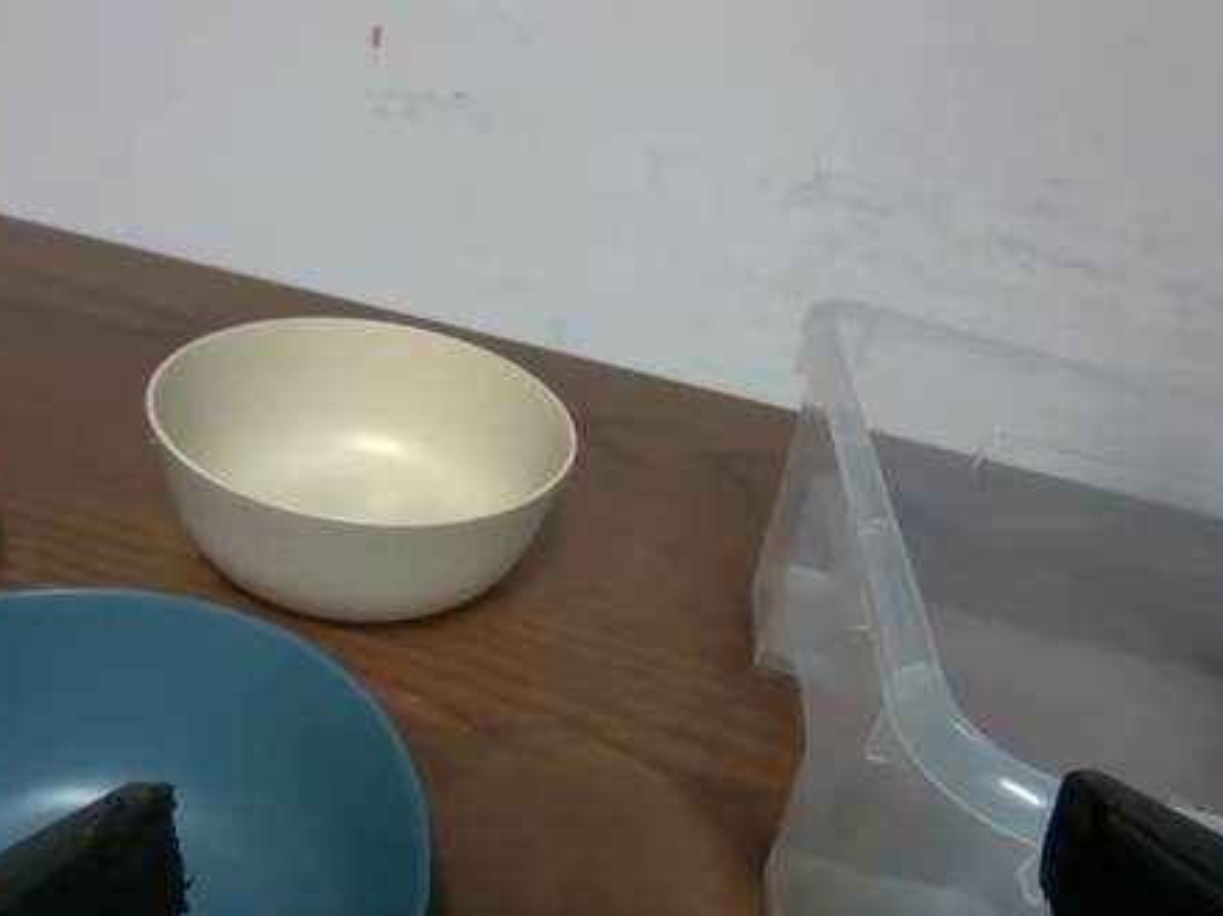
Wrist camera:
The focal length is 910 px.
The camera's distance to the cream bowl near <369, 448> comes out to 438 mm.
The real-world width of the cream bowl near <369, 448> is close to 148 mm.
